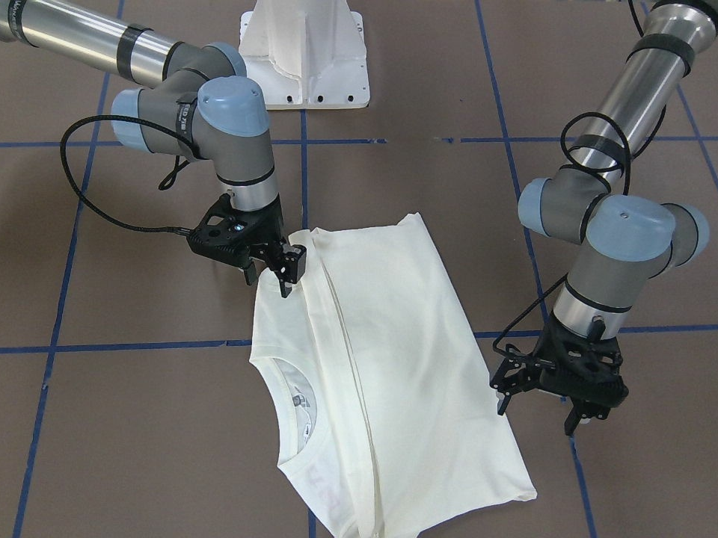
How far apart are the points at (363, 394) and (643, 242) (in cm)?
44.5
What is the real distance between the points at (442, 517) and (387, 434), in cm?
13.3
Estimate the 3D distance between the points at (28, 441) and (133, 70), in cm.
55.4
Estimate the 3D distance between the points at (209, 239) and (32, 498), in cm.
45.3
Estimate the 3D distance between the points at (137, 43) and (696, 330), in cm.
98.3
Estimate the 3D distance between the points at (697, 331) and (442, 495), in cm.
52.8
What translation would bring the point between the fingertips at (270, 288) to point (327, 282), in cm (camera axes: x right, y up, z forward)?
9.1, 0.9, 3.4
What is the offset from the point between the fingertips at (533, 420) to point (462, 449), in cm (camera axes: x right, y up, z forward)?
-8.6, -5.5, 4.5
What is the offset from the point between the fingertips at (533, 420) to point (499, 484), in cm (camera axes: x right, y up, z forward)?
-3.7, -10.2, 3.4
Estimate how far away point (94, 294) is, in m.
0.850
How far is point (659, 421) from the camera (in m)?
0.807
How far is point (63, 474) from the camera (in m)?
0.734
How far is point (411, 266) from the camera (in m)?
0.874
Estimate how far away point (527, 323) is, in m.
0.863
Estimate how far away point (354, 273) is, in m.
0.874
